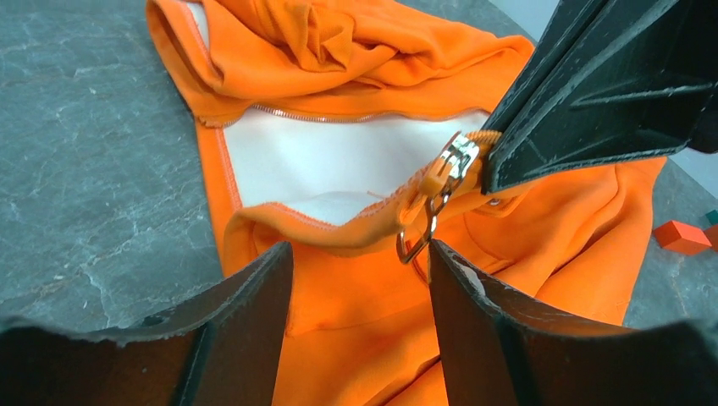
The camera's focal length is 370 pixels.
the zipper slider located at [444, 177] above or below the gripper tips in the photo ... above
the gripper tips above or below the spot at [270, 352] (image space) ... above
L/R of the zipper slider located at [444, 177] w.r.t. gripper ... right
